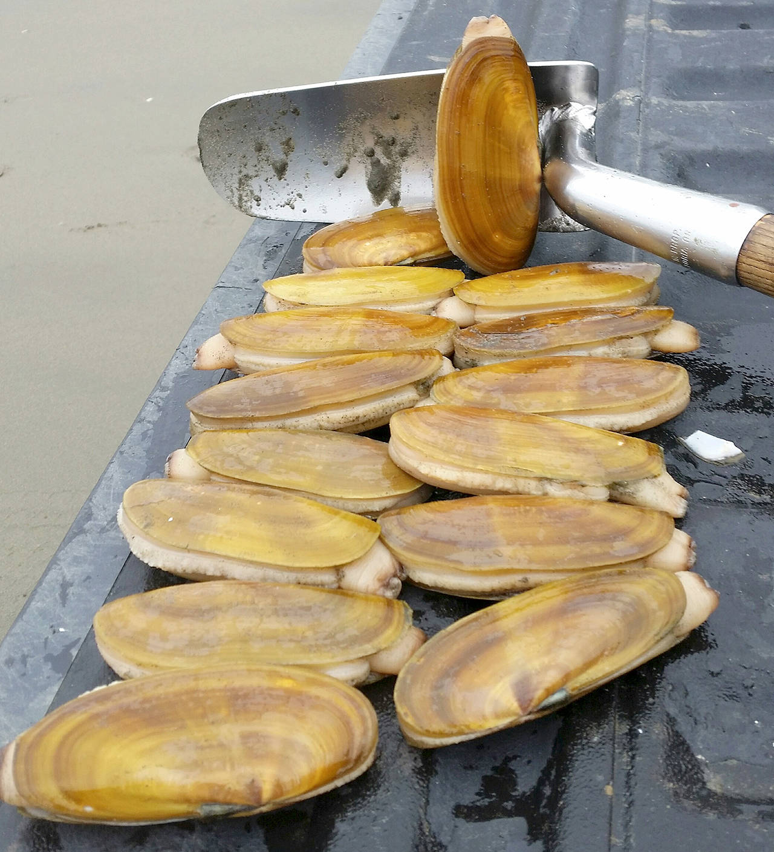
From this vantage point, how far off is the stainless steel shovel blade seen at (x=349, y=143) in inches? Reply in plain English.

Approximately 28.9 in.

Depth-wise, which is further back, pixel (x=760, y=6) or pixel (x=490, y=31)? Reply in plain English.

Pixel (x=760, y=6) is further.

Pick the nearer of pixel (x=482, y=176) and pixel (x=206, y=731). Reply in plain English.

Should be pixel (x=206, y=731).

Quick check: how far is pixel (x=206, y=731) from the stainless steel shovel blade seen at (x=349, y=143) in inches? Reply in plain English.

It comes to 15.6 in.

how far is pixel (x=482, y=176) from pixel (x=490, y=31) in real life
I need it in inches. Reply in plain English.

It comes to 3.0 in.

